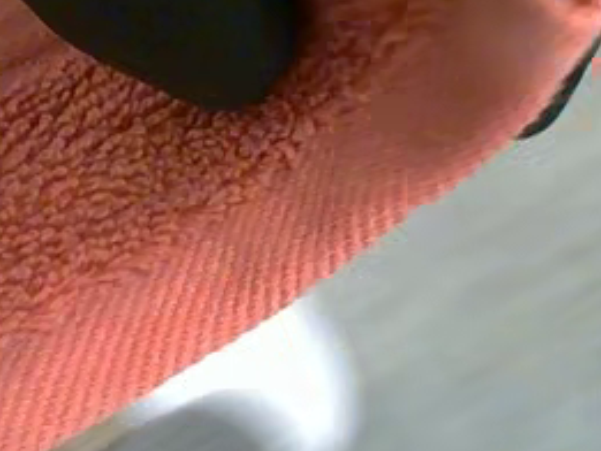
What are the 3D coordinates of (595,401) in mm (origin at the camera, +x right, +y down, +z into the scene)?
(207, 124, 627)

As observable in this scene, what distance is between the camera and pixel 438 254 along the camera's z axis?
615 millimetres

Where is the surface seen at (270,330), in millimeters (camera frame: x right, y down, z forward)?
(-19, 72, 643)

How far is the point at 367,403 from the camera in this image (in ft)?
2.22

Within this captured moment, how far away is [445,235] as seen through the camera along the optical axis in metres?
0.61

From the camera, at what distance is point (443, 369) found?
2.127 ft

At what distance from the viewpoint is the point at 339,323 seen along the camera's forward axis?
656 millimetres

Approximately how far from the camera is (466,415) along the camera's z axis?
659 mm

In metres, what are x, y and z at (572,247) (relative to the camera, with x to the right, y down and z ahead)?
(0.180, 0.015, 0.588)

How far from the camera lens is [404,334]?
64.6 cm

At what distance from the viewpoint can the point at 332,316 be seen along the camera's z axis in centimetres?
65.6

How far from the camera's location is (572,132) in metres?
0.56
